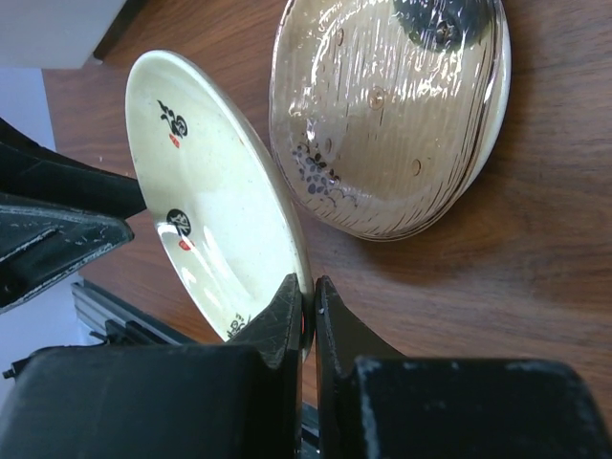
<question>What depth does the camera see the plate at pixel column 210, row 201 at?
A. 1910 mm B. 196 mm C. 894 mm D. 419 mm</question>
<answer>B.</answer>
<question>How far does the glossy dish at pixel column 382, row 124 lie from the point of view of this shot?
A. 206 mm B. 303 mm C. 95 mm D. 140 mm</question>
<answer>A.</answer>
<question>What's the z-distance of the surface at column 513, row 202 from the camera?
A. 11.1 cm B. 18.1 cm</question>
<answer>B.</answer>
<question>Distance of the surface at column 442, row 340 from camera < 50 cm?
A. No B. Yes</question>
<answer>B.</answer>
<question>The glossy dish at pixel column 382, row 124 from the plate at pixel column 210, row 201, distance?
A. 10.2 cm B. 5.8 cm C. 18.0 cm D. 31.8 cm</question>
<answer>A.</answer>
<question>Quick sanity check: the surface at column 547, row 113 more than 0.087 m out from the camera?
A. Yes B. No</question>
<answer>A.</answer>
